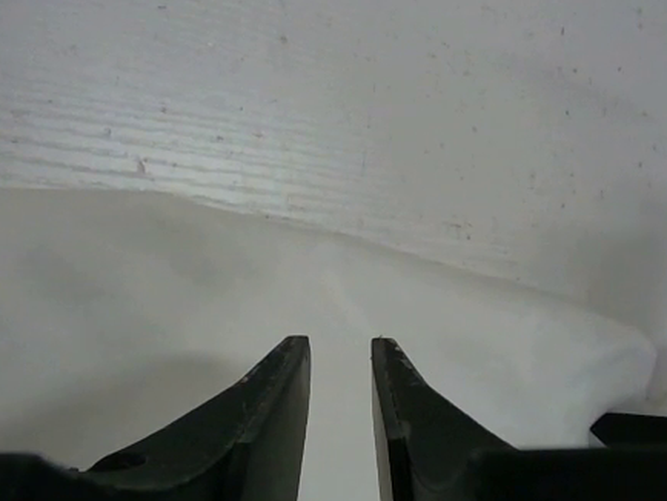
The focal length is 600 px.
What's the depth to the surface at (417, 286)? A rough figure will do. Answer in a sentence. I'd estimate 0.24 m.
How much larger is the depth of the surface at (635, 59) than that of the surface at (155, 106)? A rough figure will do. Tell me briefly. 0.15 m more distance.
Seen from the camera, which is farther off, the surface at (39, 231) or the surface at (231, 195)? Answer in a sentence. The surface at (231, 195) is further.
